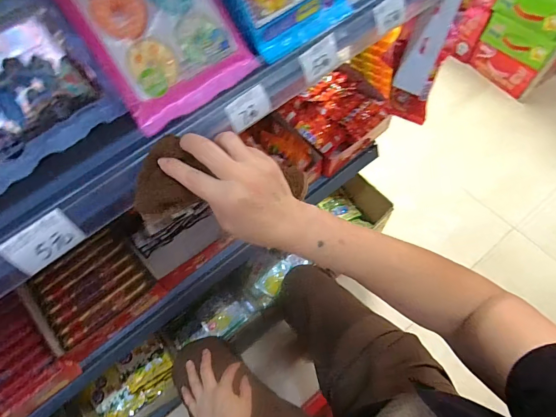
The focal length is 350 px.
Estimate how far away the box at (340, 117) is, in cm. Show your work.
Edge pixels: (307, 143), (376, 92)
True size ≈ 18.7 cm
Size in pixels = √((376 − 307)² + (143 − 92)²) = 86 px
Distance from the camera = focal length × true size ÷ size in pixels = 350 × 18.7 ÷ 86 = 76.1 cm
